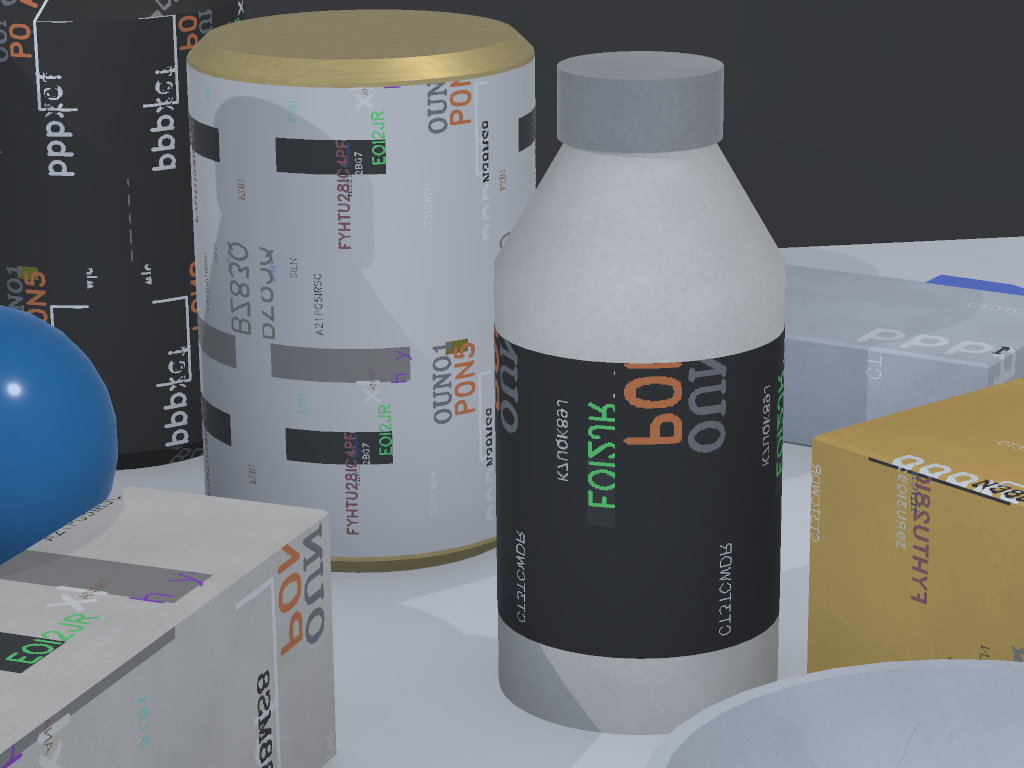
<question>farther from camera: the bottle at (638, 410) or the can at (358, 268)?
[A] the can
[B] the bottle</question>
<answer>[A]</answer>
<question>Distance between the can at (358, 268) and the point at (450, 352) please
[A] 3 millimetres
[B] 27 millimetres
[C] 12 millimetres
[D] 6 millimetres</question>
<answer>[B]</answer>
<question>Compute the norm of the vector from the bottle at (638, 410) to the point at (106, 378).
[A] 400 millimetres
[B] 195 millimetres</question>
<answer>[B]</answer>
